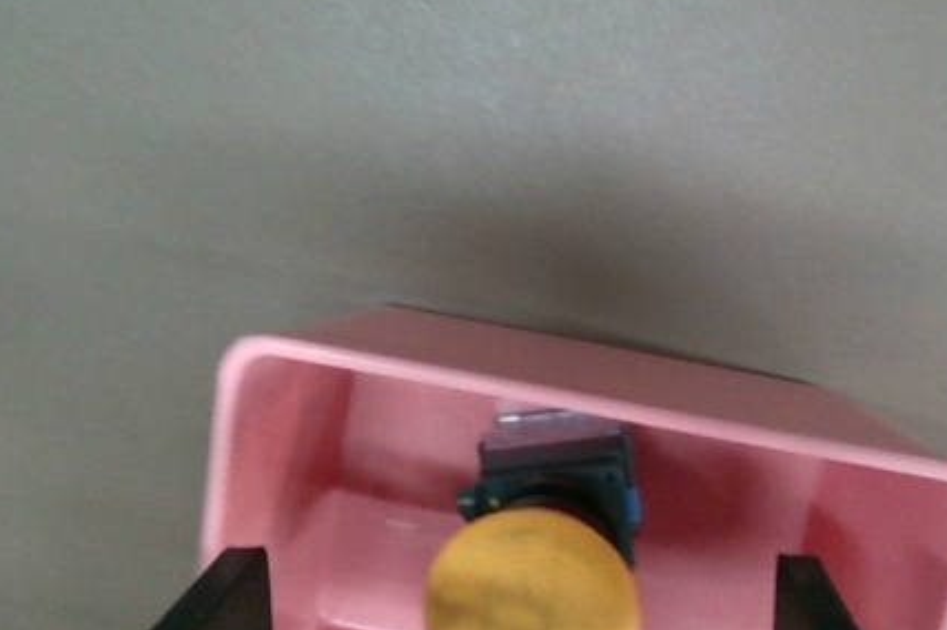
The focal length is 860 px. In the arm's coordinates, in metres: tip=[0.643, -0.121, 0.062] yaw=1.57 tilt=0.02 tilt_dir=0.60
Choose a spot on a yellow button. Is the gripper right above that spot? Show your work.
Yellow button: pixel (531, 615)
Where the gripper would land: (530, 575)
Gap right in the image ~ 0.001 m
Gap up in the image ~ 0.001 m
Image right, in the arm's axes = (cos(yaw), sin(yaw)) = (cos(1.57), sin(1.57)) = (0.001, 1.000)
Image up, in the arm's axes = (-sin(yaw), cos(yaw)) = (-1.000, 0.001)
Move = gap right * image right + gap up * image up = 0.001 * (0.001, 1.000) + 0.001 * (-1.000, 0.001) = (-0.001, 0.001) m
Goal = tip + move = (0.643, -0.121) + (-0.001, 0.001) = (0.642, -0.120) m
Distance to move = sqrt((-0.001)**2 + 0.001**2) = 0.001 m
Lined up (within 0.02 m)? 0.001 < 0.02, so yes
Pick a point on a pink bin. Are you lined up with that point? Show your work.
Pink bin: pixel (271, 458)
Where the gripper would land: (530, 575)
Gap right in the image ~ -0.054 m
Gap up in the image ~ 0.019 m
Image right, in the arm's axes = (cos(yaw), sin(yaw)) = (cos(1.57), sin(1.57)) = (0.001, 1.000)
Image up, in the arm's axes = (-sin(yaw), cos(yaw)) = (-1.000, 0.001)
Move = gap right * image right + gap up * image up = -0.054 * (0.001, 1.000) + 0.019 * (-1.000, 0.001) = (-0.019, -0.054) m
Goal = tip + move = (0.643, -0.121) + (-0.019, -0.054) = (0.624, -0.175) m
Distance to move = sqrt((-0.019)**2 + (-0.054)**2) = 0.057 m
Lined up (within 0.02 m)? 0.057 >= 0.02, so no
